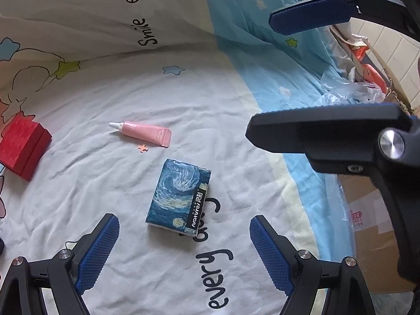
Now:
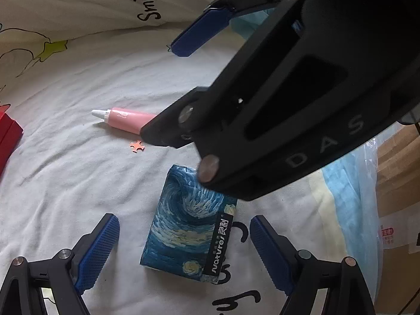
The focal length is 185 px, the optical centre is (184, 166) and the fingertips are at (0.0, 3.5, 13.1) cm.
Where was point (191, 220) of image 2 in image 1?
[178, 192]
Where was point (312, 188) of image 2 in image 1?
[276, 176]
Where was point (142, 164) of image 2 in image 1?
[147, 160]
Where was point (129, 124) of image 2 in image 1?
[137, 133]
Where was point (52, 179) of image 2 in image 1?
[81, 172]
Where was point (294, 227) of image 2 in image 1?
[258, 204]
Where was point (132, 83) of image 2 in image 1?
[138, 101]
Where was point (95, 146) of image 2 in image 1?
[113, 148]
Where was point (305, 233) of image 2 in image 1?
[269, 210]
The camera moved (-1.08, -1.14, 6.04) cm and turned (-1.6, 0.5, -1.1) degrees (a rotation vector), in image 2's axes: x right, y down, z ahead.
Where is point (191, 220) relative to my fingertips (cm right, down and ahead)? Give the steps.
In image 1: (178, 192)
Lens distortion: small
With the camera's turn undone = (178, 192) rotated by (1.6, -0.5, 1.1) degrees = (176, 187)
Parallax in y = 187 - 220 = -33 px
Pixels from centre = 187 - 166 = 21 px
Depth = (focal length · move down - pixels from centre · move ahead) / parallax = (185 · (-1.14) - 21 · 6.04) / (-33) = (-210.9 - 126.84) / (-33) = -337.74 / (-33) = 10.2 cm
Right of the camera = (x - centre x) · depth / focal length = (191 - 184) · 10.2 / 185 = 0.4 cm
Down from the camera = (y - centre y) · depth / focal length = (220 - 166) · 10.2 / 185 = 3.0 cm
Offset = (right, down, depth) - fingertips = (0.4, 3.0, 10.2) - (0.0, 3.5, 13.1) = (0.4, -0.5, -2.9) cm
Between the fingers? maybe
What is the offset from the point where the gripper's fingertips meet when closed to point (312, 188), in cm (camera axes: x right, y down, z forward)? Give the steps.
In image 1: (276, 176)
Lens distortion: too large to triangulate
Depth ≈ 13.5 cm
Right of the camera ≈ 11.4 cm
Down from the camera ≈ 1.9 cm
Offset = (right, down, depth) - fingertips = (11.4, 1.9, 13.5) - (0.0, 3.5, 13.1) = (11.4, -1.6, 0.4) cm
Between the fingers? no
